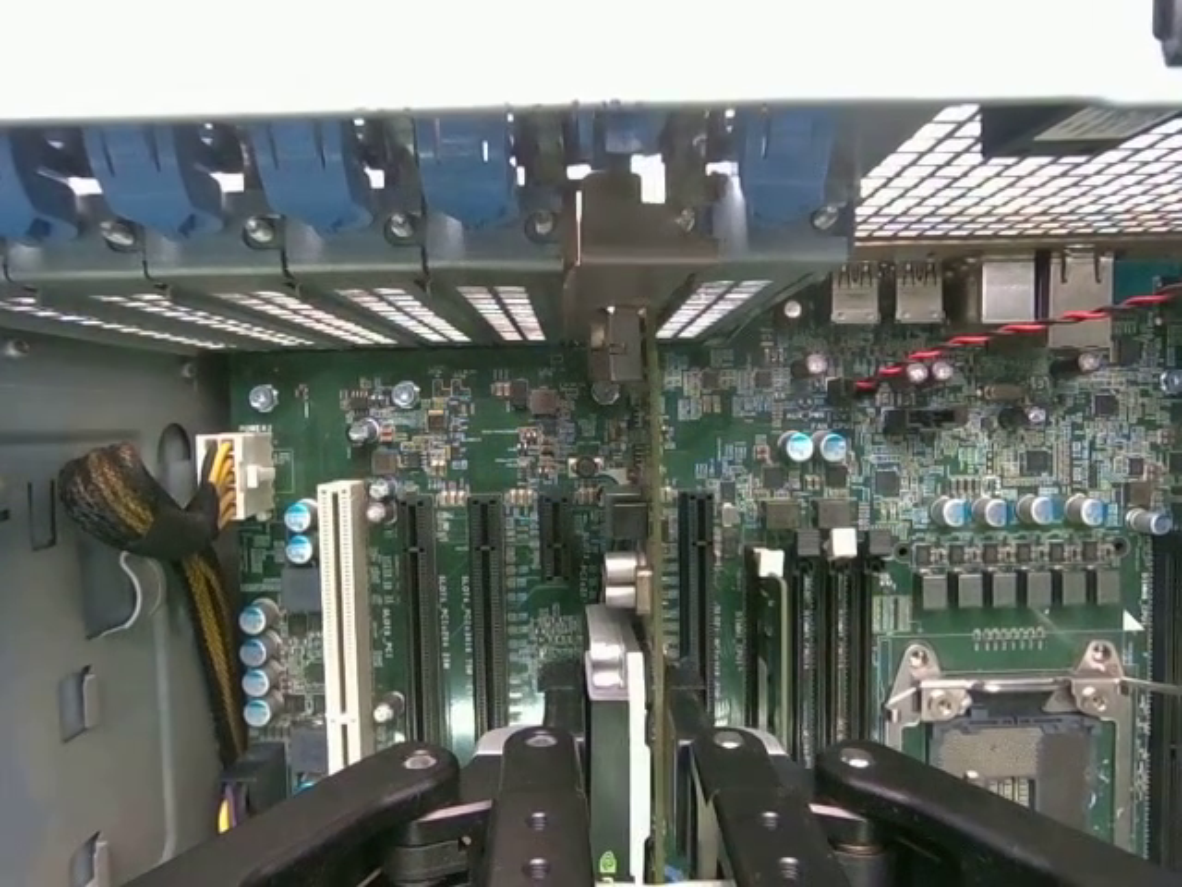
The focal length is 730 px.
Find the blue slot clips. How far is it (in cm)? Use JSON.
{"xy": [444, 167], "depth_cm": 9.0}
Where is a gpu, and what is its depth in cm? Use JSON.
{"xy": [623, 719], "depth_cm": 12.1}
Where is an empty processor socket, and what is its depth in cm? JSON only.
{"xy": [1007, 693], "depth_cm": 21.6}
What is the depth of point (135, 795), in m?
0.176
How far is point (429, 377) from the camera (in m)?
0.213
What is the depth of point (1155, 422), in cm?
21.7
